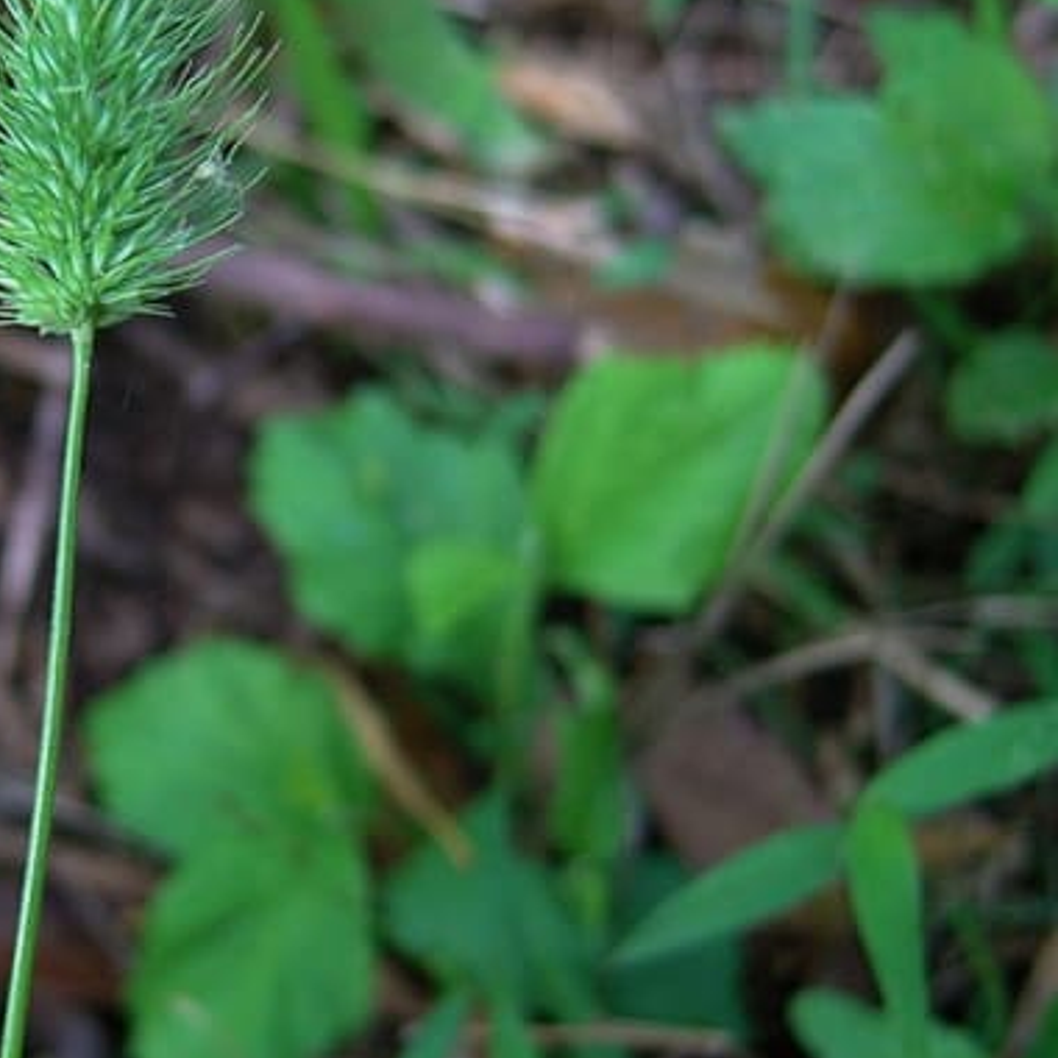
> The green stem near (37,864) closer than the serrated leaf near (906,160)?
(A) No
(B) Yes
B
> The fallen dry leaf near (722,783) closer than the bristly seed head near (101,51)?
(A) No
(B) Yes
A
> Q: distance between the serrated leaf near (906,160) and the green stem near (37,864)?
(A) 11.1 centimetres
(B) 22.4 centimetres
B
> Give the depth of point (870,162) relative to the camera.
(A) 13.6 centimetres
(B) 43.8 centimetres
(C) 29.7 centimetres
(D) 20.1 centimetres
B
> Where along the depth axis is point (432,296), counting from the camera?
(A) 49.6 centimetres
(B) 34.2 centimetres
A
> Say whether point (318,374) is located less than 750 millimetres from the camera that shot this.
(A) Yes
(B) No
A
